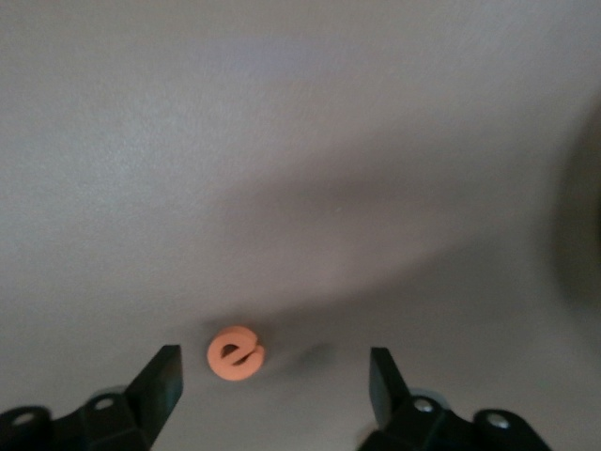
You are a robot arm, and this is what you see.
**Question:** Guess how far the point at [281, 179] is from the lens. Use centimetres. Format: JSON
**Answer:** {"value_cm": 17.2}

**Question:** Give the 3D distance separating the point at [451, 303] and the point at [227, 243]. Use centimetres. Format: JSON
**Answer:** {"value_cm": 11.5}

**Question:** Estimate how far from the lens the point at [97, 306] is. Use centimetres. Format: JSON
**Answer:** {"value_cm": 18.2}

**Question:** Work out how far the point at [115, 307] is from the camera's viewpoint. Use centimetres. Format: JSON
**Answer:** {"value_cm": 18.2}

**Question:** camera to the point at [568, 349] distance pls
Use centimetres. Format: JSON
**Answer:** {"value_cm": 18.6}

